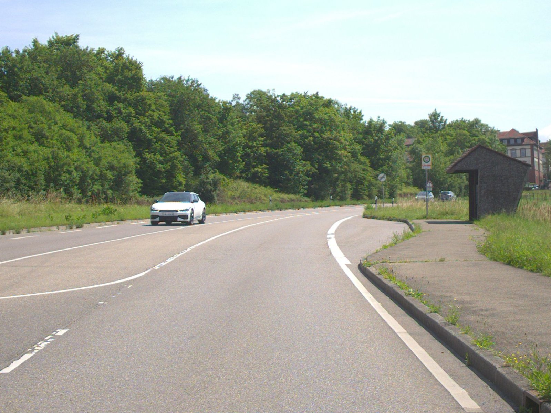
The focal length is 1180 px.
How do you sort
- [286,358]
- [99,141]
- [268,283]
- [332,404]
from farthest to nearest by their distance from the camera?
[99,141]
[268,283]
[286,358]
[332,404]

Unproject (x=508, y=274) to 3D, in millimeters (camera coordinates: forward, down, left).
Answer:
(18097, 1041, -3574)

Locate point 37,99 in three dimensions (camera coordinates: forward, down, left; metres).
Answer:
(72.75, -6.58, 14.73)

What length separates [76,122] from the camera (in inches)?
2945

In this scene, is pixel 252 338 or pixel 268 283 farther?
pixel 268 283

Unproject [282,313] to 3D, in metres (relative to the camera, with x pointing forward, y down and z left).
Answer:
(14.56, 1.31, -0.09)

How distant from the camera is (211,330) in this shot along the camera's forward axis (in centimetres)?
1279

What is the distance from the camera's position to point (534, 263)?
19464 millimetres

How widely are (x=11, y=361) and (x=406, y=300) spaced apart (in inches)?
255

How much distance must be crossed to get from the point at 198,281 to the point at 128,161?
58473 millimetres

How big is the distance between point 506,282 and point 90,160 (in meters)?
58.3

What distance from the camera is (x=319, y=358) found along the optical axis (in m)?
10.6

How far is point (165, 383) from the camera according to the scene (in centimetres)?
935

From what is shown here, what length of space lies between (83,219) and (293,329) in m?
38.8

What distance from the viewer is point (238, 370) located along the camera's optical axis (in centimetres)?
988

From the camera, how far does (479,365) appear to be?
32.8ft

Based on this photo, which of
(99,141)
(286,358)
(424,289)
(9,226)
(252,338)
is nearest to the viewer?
(286,358)

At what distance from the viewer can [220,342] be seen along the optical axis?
11.7m

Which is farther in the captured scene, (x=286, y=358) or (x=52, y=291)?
(x=52, y=291)

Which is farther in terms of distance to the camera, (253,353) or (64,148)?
(64,148)

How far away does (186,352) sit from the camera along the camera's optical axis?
1108 cm

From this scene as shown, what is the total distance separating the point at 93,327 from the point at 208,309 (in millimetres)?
2293

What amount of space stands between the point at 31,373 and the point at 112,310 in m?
5.17
